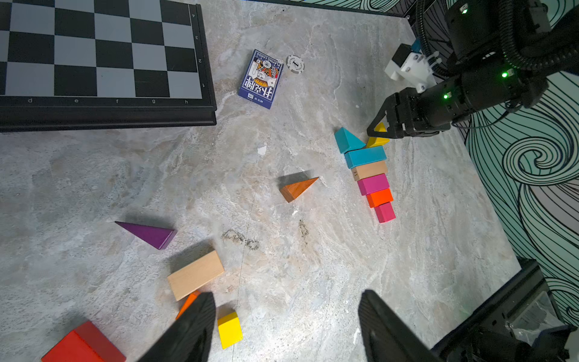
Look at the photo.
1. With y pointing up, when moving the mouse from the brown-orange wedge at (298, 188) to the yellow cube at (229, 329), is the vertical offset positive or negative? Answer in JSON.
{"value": "negative"}
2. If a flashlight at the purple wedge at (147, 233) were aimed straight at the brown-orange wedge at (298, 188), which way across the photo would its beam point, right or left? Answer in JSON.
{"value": "right"}
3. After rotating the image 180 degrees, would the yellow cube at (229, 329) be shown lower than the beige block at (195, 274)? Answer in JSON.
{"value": "no"}
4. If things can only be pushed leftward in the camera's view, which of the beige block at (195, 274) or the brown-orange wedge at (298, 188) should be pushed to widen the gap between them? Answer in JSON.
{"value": "the beige block"}
